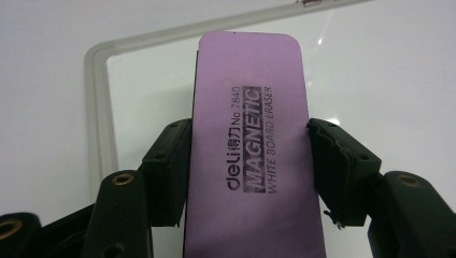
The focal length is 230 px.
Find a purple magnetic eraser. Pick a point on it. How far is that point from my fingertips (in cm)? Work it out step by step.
Where the fingertips would meet: pixel (249, 142), depth ≈ 11.2 cm
Purple magnetic eraser: pixel (254, 217), depth ≈ 7.7 cm
Ahead = object depth - fingertip depth = 7.7 - 11.2 = -3.5 cm
Right of the fingertips ≈ -0.2 cm
Down from the fingertips ≈ 2.3 cm
Straight-line distance = √(ahead² + right² + down²) = √((-3.5)² + (-0.2)² + 2.3²) = 4.2 cm
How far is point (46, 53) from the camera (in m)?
0.215
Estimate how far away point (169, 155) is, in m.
0.068
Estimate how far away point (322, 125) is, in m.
0.086
